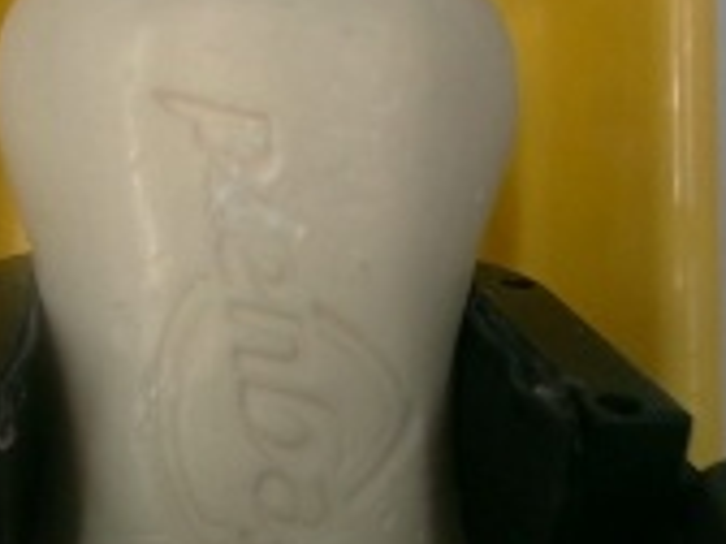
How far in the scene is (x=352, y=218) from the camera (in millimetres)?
72

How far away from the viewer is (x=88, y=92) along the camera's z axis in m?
0.070

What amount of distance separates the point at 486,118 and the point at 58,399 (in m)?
0.041

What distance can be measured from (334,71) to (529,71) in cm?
5.7

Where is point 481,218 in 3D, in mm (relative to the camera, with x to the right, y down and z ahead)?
(9, -4, 81)

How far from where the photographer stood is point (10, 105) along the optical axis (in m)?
0.075

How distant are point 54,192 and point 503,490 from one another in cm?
4.3

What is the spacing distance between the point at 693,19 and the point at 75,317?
7.1 centimetres

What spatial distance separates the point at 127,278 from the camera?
6.9 cm

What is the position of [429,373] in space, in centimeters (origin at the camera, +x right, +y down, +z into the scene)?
(0.5, 0.8, 7.8)

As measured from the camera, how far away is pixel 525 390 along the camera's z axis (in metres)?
0.077

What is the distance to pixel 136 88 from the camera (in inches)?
2.72

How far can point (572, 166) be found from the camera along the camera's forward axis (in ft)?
0.384

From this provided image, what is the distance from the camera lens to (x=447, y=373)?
0.267ft

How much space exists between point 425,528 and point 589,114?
0.057 meters

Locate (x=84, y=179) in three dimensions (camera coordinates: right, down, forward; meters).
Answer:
(-0.021, -0.007, 0.070)

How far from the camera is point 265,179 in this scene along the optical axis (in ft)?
0.229

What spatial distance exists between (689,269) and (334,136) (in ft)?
0.153
